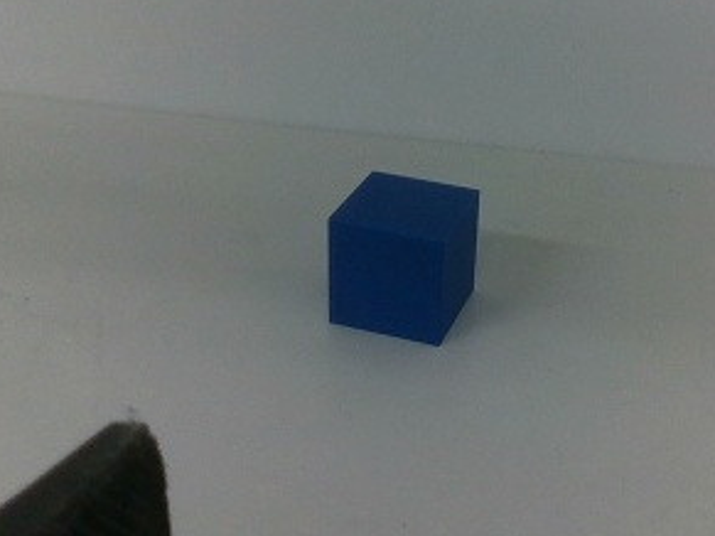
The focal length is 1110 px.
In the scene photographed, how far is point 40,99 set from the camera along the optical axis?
69.4cm

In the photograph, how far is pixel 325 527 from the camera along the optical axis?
370mm

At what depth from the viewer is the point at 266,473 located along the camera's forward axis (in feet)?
1.290

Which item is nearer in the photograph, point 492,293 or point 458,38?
point 492,293

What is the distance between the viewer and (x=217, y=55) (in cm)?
65.3

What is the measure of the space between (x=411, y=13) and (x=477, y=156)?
89mm

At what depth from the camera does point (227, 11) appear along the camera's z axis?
0.638 m

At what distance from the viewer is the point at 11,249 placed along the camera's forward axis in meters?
0.533

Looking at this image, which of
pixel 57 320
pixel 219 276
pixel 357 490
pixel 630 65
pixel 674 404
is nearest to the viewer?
pixel 357 490

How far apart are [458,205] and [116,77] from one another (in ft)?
0.966

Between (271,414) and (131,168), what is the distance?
0.238m

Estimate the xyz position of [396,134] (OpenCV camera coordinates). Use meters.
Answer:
(0.023, -0.079, 0.651)

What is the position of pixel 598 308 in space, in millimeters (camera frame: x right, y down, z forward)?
(107, 18, 488)

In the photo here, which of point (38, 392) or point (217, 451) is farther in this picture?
point (38, 392)

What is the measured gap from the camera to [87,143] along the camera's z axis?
639mm

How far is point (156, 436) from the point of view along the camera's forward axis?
1.347 feet

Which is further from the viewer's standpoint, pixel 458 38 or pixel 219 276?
pixel 458 38

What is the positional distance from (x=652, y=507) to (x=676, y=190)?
26.4 centimetres

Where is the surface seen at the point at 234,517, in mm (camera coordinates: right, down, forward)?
(-40, 82, 374)

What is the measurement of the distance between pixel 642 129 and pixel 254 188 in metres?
0.220

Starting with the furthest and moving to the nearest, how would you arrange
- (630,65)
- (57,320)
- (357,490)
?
(630,65) > (57,320) > (357,490)

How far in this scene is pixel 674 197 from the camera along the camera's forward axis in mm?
588

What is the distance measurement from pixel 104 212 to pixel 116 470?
0.475 meters
